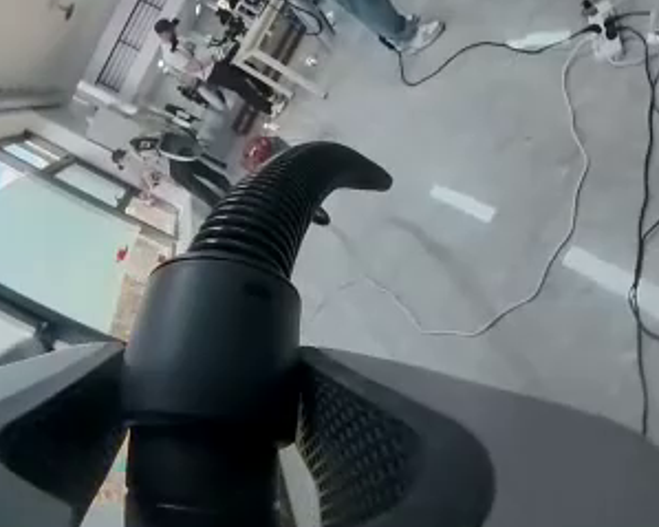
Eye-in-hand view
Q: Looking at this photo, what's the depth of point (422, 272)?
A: Maybe 47.9 inches.
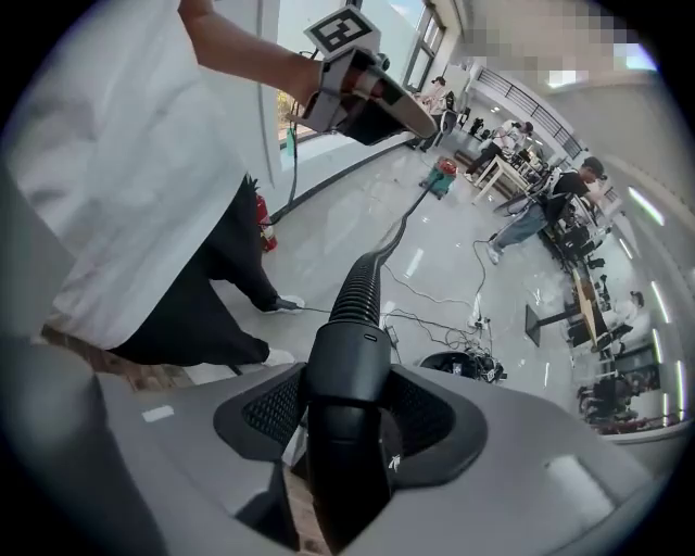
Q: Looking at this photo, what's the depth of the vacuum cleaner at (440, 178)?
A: Maybe 63.3 inches.
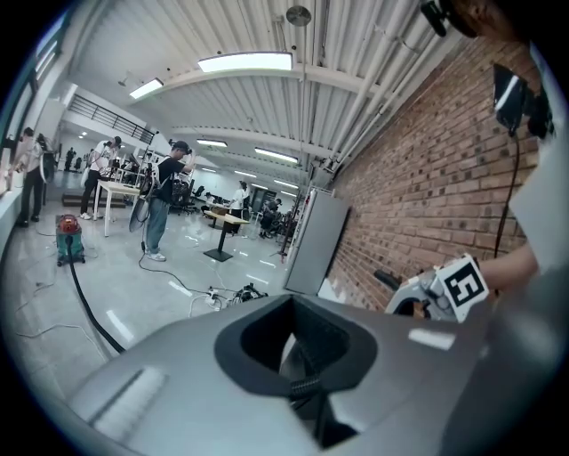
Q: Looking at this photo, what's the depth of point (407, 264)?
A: Maybe 22.2 inches.
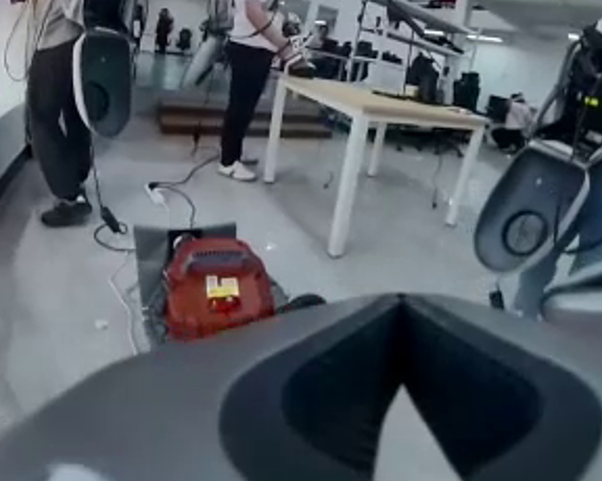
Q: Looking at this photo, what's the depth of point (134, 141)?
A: Maybe 95.8 inches.
